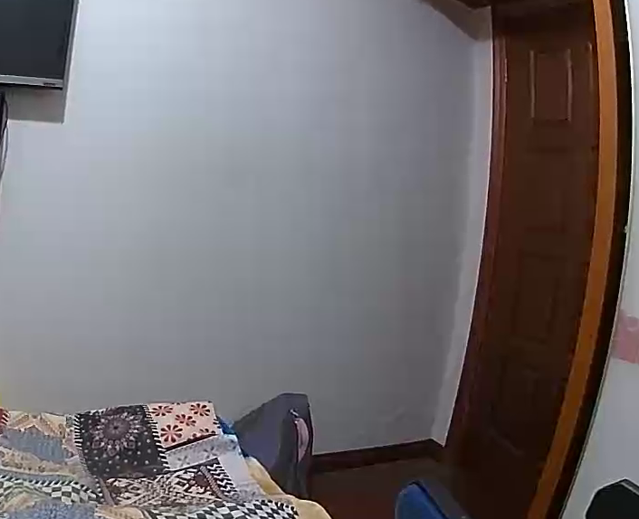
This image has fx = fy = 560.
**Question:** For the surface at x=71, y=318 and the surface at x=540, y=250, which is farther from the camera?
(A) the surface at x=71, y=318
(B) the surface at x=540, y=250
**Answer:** B

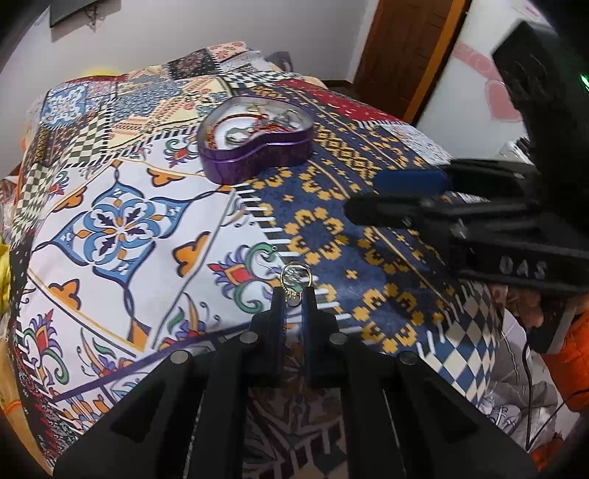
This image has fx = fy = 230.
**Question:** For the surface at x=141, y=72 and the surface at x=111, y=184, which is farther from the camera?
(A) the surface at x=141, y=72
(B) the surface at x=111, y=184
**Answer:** A

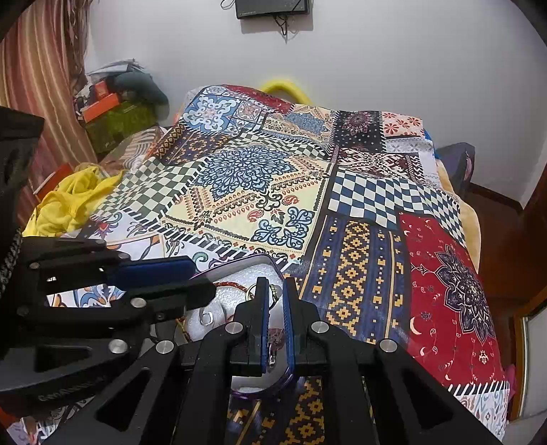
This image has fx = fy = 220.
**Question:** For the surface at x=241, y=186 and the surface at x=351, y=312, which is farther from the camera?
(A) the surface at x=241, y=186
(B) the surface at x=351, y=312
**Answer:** A

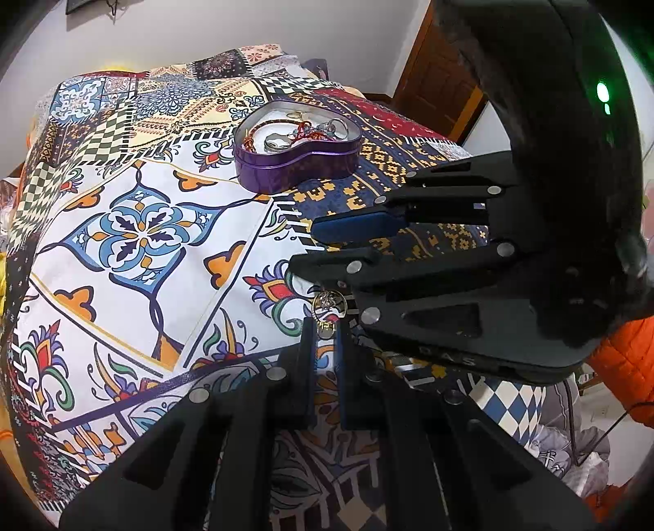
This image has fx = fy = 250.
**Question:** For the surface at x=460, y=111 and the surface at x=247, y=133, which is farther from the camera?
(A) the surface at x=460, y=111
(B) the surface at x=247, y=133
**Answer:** A

